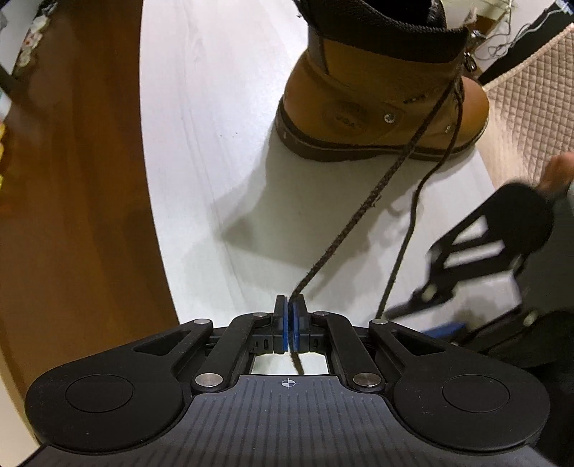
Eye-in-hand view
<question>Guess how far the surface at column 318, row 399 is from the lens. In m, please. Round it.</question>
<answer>About 0.05 m</answer>
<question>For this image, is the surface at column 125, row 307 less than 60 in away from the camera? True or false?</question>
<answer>True</answer>
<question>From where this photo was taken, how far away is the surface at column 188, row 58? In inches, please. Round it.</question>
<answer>About 9 in</answer>
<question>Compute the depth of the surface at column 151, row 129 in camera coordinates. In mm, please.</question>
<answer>About 212 mm</answer>
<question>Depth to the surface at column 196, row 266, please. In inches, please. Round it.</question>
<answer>About 8 in</answer>
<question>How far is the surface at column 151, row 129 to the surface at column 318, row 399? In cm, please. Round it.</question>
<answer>About 25 cm</answer>
